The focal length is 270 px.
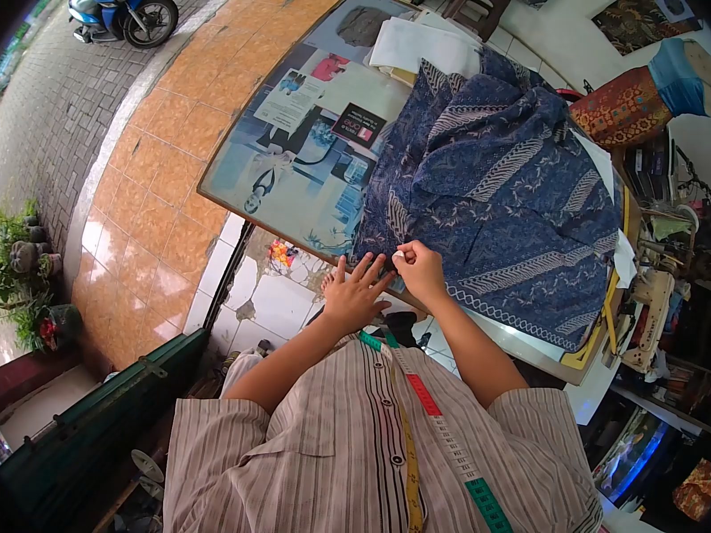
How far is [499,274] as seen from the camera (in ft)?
1.872

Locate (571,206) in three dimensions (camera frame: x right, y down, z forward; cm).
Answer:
(57.2, -16.1, 54.6)

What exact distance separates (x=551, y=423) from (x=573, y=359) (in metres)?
0.591

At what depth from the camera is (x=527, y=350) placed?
2.013 ft

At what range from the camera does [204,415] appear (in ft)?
0.903

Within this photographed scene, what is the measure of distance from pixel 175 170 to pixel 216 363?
3.760ft

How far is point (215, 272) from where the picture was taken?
133.6cm

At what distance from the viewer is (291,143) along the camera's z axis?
516 millimetres

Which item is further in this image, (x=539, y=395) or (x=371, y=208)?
(x=371, y=208)

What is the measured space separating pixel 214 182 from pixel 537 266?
78.4cm

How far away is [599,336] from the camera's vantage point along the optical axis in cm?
62.4

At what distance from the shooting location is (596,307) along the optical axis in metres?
0.579

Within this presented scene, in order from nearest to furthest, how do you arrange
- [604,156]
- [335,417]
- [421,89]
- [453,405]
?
[335,417] → [453,405] → [421,89] → [604,156]

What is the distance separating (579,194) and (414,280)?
1.850 feet

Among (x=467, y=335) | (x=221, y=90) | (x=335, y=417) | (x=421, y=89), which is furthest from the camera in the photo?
(x=221, y=90)

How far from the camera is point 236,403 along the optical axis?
0.306 meters

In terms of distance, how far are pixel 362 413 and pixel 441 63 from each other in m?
0.666

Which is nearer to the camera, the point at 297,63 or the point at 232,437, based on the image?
the point at 232,437

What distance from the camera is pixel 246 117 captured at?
19.70 inches

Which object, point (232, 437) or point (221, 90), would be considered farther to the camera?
point (221, 90)

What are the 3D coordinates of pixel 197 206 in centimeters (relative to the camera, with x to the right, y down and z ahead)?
(-87.6, -32.9, 131.0)

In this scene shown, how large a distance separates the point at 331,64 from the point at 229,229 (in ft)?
3.471

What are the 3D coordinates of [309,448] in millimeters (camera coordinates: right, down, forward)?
(-41, 157, 197)
